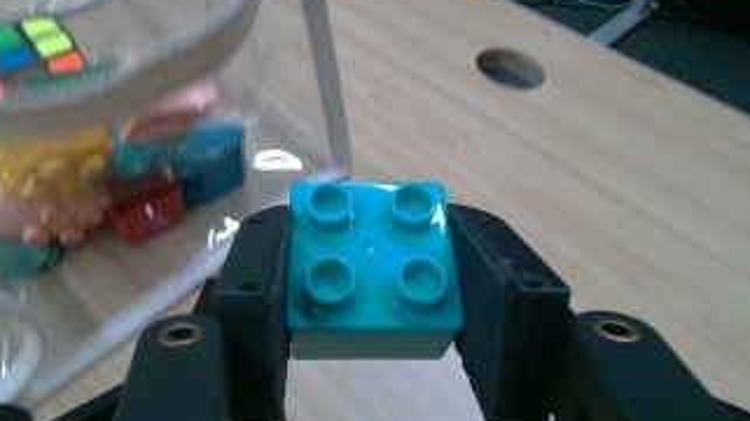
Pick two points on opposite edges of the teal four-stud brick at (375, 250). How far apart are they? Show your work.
Actual size: about 3.4 cm
Edges: (375, 183), (375, 359)
Size in pixels = 359 - 183 = 176 px
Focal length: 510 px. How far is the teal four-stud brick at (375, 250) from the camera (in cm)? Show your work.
Distance from the camera = focal length * actual size / size in pixels = 510 * 3.4 / 176 = 9.9 cm
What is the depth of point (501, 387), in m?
0.074
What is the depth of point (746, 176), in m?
0.312
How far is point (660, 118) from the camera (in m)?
0.341
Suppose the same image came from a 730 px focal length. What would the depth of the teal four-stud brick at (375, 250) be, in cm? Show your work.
Distance from the camera = focal length * actual size / size in pixels = 730 * 3.4 / 176 = 14.1 cm
